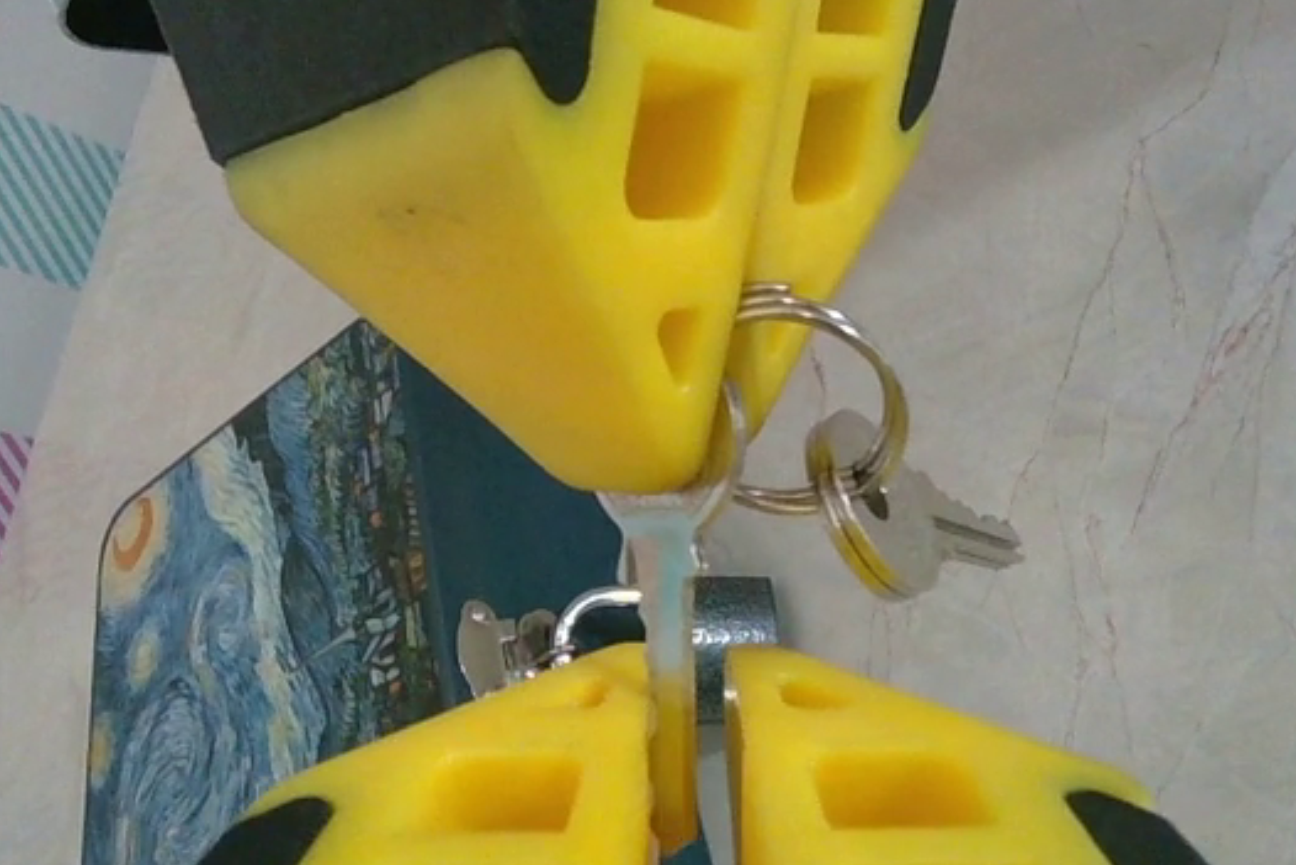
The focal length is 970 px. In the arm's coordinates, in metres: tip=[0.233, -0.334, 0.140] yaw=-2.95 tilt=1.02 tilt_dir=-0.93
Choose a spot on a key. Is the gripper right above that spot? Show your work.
Key: at (895, 536)
Spot straight below the gripper: (1068, 726)
Error right in the image ~ 0.026 m, after correcting for the viewing angle (in raw pixels, the point is left of the landing spot)
Error up in the image ~ 0.011 m
Image right, in the arm's axes = (cos(yaw), sin(yaw)) = (cos(-2.95), sin(-2.95)) = (-0.982, -0.190)
Image up, in the arm's axes = (-sin(yaw), cos(yaw)) = (0.190, -0.982)
Move = error right * image right + error up * image up = 0.026 * (-0.982, -0.190) + 0.011 * (0.190, -0.982) = (-0.023, -0.016) m
New position = tip + move = (0.233, -0.334) + (-0.023, -0.016) = (0.210, -0.350) m
Distance to move = sqrt((-0.023)**2 + (-0.016)**2) = 0.028 m
Lined up (within 0.02 m)? 0.028 >= 0.02, so no
